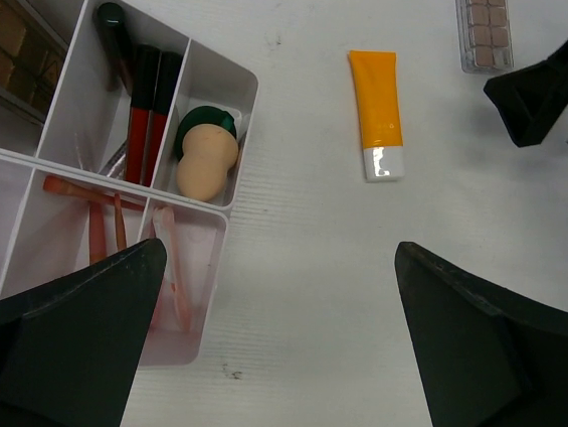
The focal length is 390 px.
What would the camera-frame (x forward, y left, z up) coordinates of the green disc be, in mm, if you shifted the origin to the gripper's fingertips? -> (131, 50, 76)
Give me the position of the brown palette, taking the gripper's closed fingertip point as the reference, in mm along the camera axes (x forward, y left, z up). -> (61, 148, 107)
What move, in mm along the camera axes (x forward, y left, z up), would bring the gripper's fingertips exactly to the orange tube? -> (184, -76, 90)
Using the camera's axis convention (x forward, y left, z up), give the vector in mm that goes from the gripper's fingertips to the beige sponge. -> (101, 51, 43)
